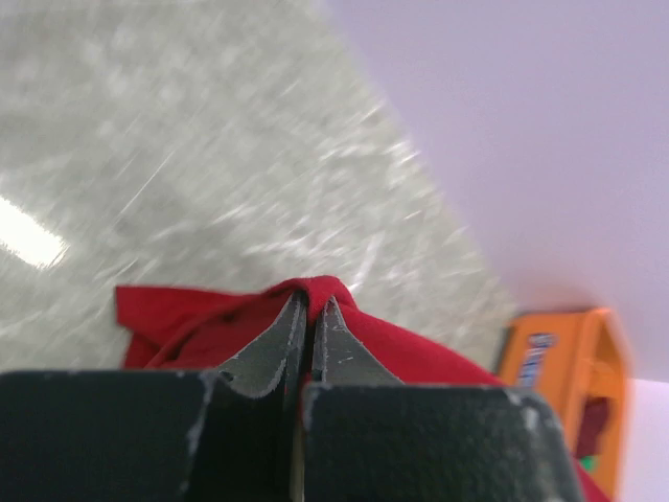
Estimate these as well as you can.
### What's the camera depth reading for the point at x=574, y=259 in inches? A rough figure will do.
28 in.

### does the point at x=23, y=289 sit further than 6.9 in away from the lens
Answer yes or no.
Yes.

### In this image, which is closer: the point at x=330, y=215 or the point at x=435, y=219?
The point at x=330, y=215.

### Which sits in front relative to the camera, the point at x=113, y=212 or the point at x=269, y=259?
The point at x=113, y=212.

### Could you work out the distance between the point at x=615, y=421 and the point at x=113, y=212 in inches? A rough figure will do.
39 in.

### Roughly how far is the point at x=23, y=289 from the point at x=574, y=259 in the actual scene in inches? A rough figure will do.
30 in.

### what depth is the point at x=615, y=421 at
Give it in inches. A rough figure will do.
33 in.

